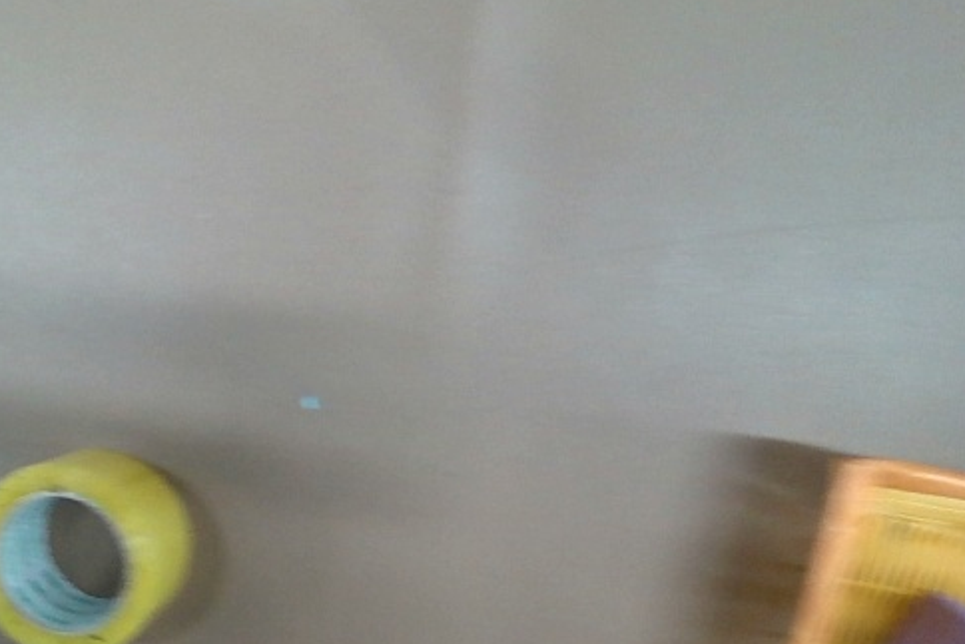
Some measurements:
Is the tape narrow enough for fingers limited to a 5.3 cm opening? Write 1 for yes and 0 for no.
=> 0
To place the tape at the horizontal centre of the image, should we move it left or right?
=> right
